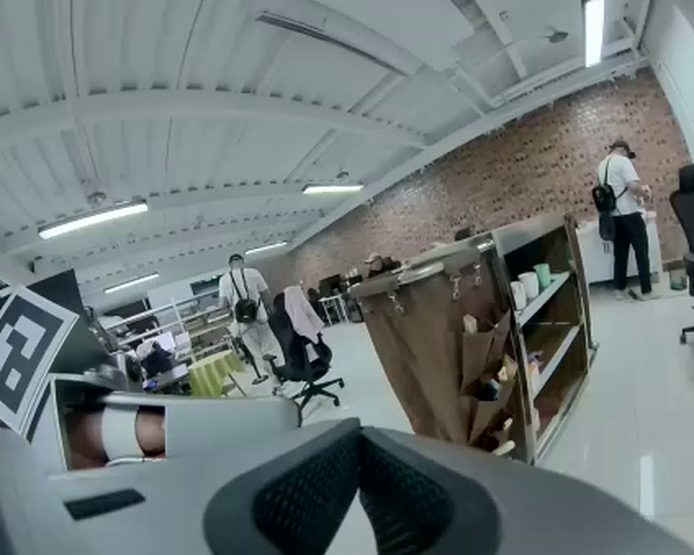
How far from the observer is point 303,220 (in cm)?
529.9

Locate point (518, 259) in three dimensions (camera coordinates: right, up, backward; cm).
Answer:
(88.3, 10.8, -112.3)

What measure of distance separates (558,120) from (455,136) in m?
1.47

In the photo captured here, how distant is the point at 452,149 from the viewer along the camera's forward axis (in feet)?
11.21

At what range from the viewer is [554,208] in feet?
8.26

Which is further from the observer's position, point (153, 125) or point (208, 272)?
point (208, 272)

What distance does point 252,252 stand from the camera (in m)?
5.41

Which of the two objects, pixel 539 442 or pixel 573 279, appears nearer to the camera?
pixel 539 442

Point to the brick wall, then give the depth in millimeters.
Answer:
(537, 162), 2549 millimeters

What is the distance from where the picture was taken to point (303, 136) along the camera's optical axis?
284.7 cm

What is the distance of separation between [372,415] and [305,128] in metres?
3.06

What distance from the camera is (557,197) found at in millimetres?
2455

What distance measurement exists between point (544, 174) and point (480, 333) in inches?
128.63

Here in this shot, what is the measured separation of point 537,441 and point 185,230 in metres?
5.37

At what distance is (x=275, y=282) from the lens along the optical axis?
5.65 metres

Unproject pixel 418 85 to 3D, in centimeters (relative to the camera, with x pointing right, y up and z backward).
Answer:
(76.9, 216.3, -236.1)

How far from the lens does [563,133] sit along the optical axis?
7.203 ft

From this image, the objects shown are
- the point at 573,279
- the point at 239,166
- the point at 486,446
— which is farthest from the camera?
the point at 239,166
